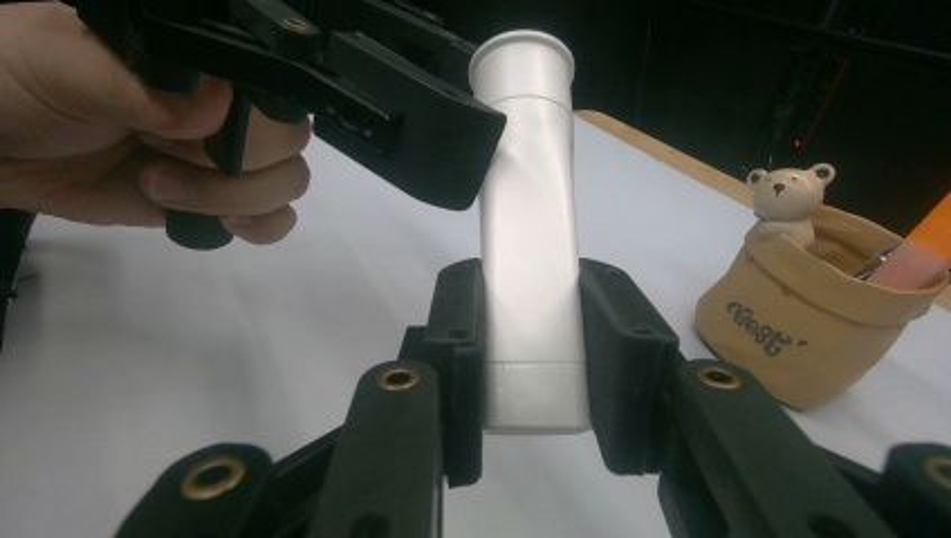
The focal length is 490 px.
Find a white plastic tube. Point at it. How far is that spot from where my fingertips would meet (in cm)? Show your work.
Where the fingertips would meet: pixel (514, 297), depth: about 11.2 cm
White plastic tube: pixel (523, 63), depth: about 10.3 cm
Forward = object depth - fingertip depth = 10.3 - 11.2 = -0.9 cm
Right of the fingertips: about 0.1 cm
Down from the fingertips: about -5.0 cm
Total distance = sqrt(forward^2 + right^2 + down^2) = sqrt((-0.9)^2 + 0.1^2 + (-5.0)^2) = 5.1 cm
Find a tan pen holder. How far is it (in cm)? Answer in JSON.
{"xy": [797, 321], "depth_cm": 21.7}
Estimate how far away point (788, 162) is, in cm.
182.1
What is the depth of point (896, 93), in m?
1.49
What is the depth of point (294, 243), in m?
0.30
